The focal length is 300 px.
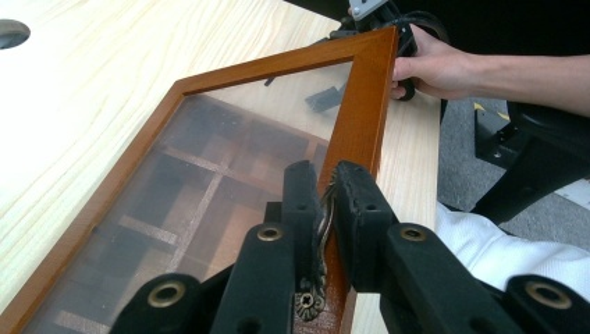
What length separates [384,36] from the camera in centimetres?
20.8

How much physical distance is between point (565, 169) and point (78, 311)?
0.56 meters

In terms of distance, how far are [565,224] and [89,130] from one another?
1.67 m

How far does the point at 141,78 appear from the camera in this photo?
0.34 metres

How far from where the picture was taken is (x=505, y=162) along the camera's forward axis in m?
1.38

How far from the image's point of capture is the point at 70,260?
195 millimetres

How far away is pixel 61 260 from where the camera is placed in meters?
0.19

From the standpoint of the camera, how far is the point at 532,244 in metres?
0.38

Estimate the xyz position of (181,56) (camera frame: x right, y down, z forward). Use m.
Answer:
(-0.140, -0.137, 0.370)

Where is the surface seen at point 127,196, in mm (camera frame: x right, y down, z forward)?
(-125, 22, 224)

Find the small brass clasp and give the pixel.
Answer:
[322, 226]

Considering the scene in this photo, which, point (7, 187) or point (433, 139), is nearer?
point (7, 187)

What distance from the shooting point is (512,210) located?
50.6 centimetres

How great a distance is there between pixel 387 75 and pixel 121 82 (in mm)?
292

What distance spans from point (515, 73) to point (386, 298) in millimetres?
362

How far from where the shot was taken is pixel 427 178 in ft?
1.17

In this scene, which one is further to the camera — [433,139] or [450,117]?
[450,117]
